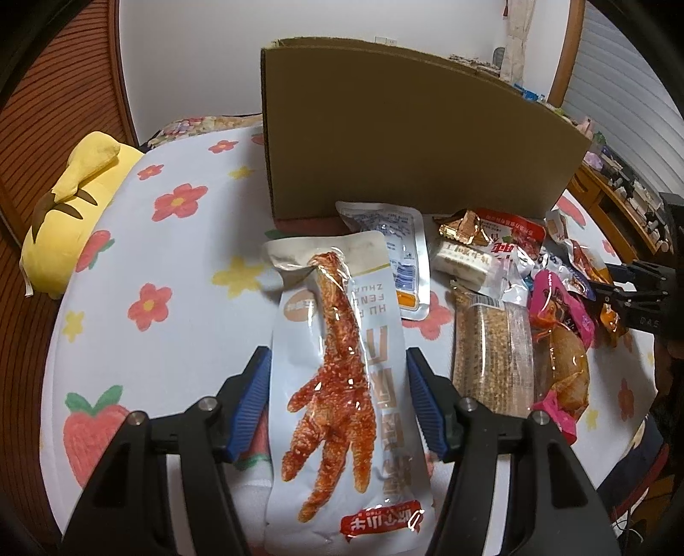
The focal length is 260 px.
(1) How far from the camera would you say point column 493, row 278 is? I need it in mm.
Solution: Close to 149mm.
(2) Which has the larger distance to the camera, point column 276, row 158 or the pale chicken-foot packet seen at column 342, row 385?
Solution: Point column 276, row 158 is further.
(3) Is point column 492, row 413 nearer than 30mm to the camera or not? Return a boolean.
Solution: false
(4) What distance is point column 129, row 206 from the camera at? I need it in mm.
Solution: Approximately 191mm.
